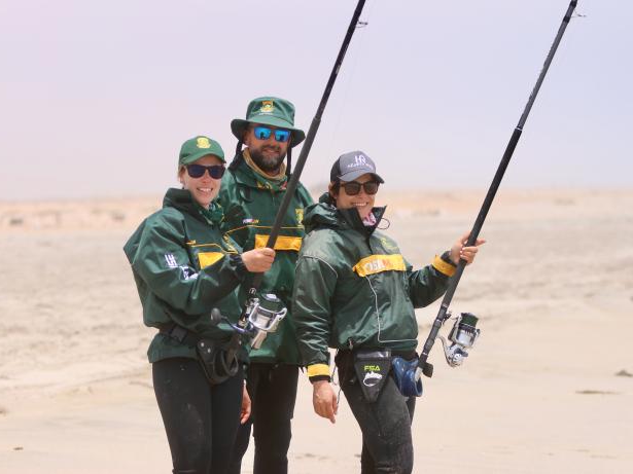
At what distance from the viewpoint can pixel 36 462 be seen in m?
12.8

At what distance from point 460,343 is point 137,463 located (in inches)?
162

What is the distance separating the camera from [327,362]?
29.4ft

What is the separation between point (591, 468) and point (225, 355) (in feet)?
18.1

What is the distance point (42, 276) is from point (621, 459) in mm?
25285

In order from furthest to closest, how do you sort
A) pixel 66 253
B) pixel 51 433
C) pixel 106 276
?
1. pixel 66 253
2. pixel 106 276
3. pixel 51 433

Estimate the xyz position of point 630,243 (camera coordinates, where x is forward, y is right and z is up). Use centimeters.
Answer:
(5948, 897, -18)

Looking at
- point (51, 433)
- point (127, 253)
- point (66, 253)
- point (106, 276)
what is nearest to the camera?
point (127, 253)

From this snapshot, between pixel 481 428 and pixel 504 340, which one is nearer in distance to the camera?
pixel 481 428

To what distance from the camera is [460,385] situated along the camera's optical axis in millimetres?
19185

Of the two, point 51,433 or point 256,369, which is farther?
point 51,433

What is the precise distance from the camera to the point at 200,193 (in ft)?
27.9

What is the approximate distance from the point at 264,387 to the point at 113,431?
17.2ft

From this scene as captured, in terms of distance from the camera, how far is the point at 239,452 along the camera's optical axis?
9.53 meters

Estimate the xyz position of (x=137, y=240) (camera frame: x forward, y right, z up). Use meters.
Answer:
(8.35, -0.72, -0.01)

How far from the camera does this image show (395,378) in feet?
29.3

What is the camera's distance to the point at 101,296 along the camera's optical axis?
31.9 m

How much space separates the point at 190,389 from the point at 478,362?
13.8m

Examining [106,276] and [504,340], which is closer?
[504,340]

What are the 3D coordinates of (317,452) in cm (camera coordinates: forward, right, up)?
(1395, 1, -145)

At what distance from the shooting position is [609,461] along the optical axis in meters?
13.6

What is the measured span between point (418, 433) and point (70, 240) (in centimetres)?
4477

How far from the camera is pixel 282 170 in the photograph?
33.4ft
